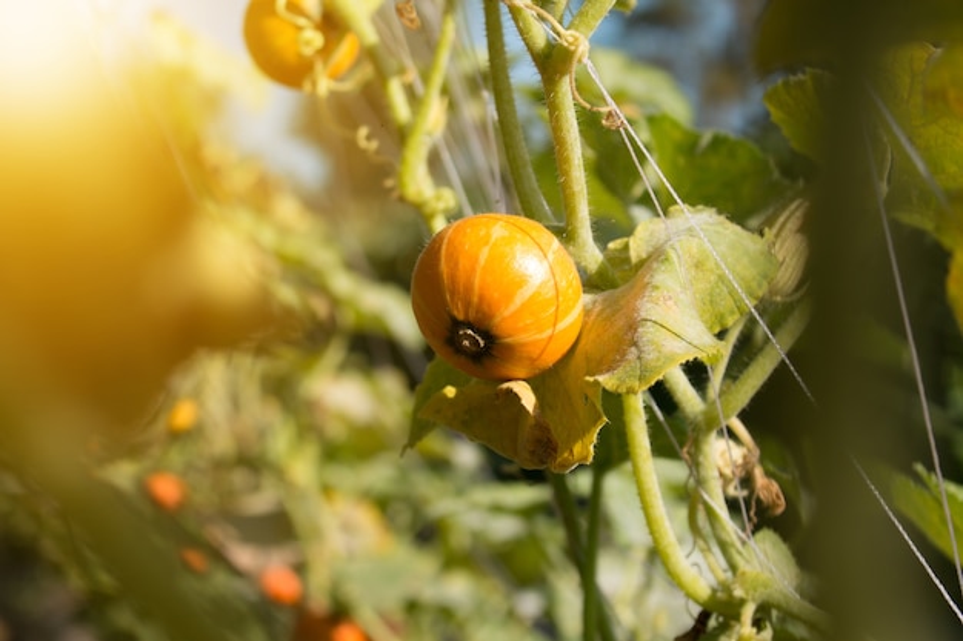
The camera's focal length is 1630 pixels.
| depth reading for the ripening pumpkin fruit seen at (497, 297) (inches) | 33.9 |
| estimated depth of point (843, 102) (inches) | 20.0 |
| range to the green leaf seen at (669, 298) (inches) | 32.7 |
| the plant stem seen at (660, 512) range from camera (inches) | 36.1 |
